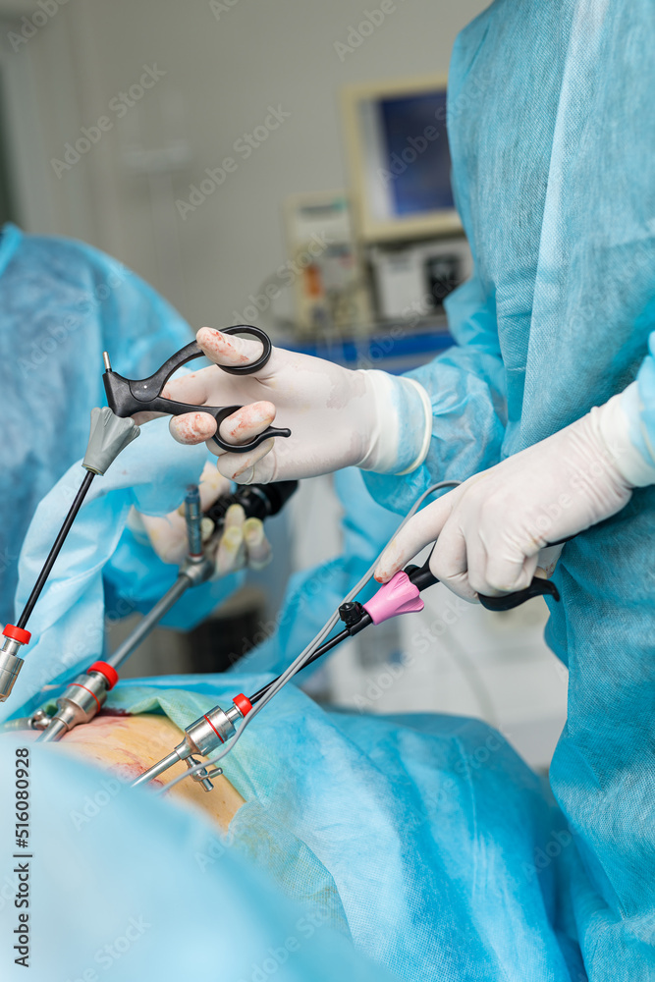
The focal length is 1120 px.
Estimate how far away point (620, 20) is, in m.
0.734
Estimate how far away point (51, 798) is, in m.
0.651
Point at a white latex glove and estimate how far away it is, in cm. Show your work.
Pixel: (522, 509)
Edges: (381, 581), (628, 444)
Span in the image = sqrt((628 - 381)**2 + (581 - 444)**2) = 282 px
Real span ~ 19.0 cm
Depth = focal length * real span / span in the image = 1120 * 19.0 / 282 = 75.5 cm
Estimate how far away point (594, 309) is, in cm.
74.9
